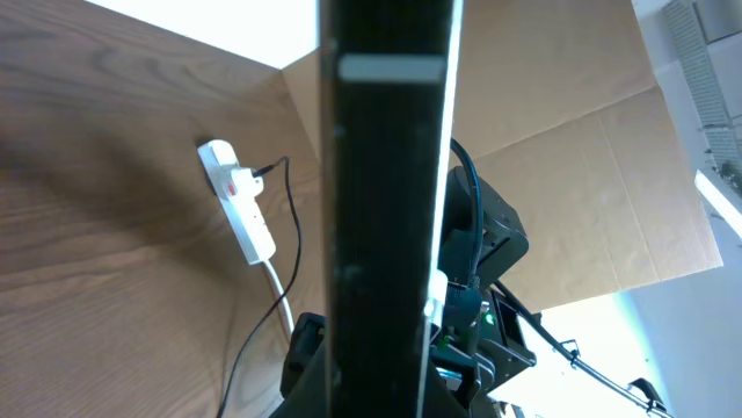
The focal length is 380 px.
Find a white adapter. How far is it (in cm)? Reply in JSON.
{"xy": [238, 186], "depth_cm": 57.0}
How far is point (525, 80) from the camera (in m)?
0.816
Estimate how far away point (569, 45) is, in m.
0.780
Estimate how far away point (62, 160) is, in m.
0.389
